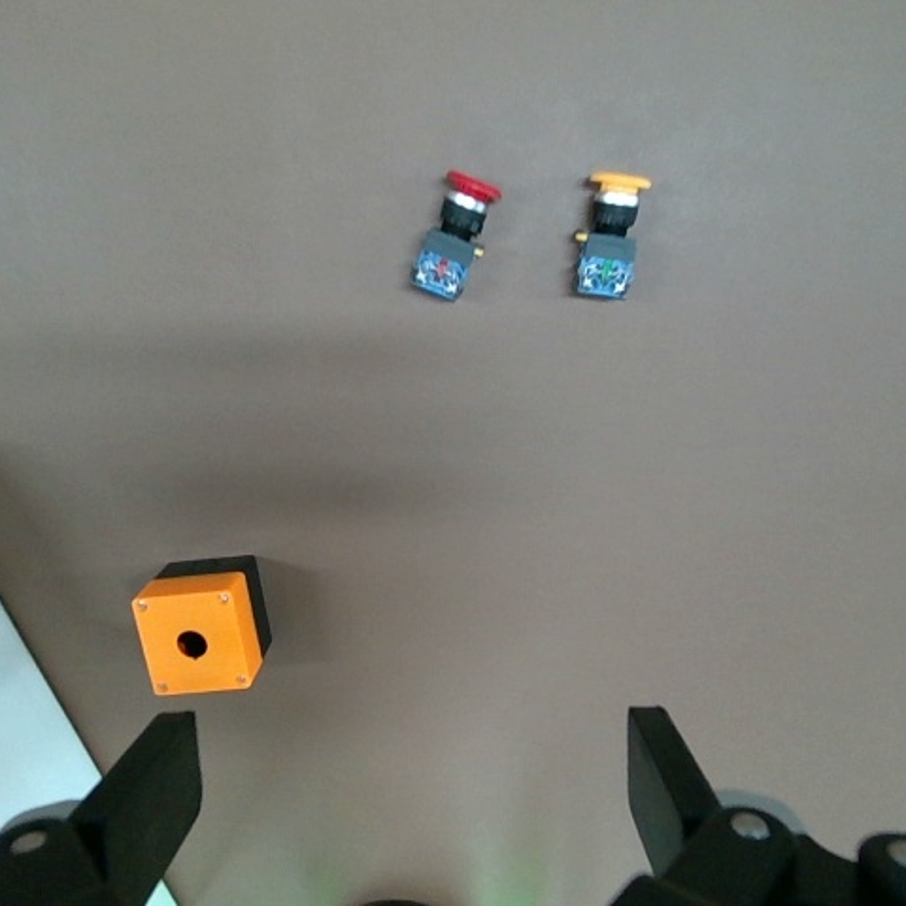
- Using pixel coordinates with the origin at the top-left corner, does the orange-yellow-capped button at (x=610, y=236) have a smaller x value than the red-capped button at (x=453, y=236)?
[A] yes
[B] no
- B
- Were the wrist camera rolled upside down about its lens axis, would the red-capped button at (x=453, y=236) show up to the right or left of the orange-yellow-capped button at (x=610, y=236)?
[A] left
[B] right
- B
